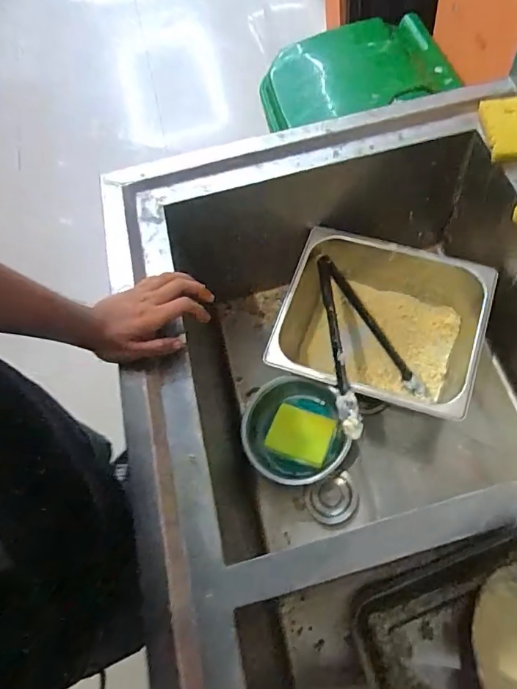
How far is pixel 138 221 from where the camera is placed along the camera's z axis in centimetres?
72.4

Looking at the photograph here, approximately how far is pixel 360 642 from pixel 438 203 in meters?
0.737

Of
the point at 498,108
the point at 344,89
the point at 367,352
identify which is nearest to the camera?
the point at 498,108

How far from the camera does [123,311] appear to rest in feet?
1.927

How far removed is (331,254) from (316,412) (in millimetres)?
293

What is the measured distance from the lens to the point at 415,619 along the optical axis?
2.349ft

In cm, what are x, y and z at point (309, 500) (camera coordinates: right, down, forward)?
(8.8, 26.1, 80.6)

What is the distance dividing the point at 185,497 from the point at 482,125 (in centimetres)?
68.4

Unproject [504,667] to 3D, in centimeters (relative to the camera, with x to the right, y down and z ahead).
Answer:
(32.0, 41.7, 60.1)

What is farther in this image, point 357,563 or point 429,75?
point 429,75

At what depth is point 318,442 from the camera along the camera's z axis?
0.819 meters

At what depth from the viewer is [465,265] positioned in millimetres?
779

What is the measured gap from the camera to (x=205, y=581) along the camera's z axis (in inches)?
19.56

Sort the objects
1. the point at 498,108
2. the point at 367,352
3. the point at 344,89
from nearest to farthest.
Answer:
1. the point at 498,108
2. the point at 367,352
3. the point at 344,89

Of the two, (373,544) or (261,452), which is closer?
(373,544)

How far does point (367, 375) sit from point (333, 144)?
412mm

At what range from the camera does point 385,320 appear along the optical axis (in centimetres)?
93.6

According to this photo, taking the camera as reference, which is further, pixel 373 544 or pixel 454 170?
pixel 454 170

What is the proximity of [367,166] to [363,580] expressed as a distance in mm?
658

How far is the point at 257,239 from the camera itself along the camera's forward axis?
876mm

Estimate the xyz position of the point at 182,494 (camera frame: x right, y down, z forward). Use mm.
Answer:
(-79, 160, 534)

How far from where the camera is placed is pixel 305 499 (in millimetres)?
811

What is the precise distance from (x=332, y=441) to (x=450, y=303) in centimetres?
33.9
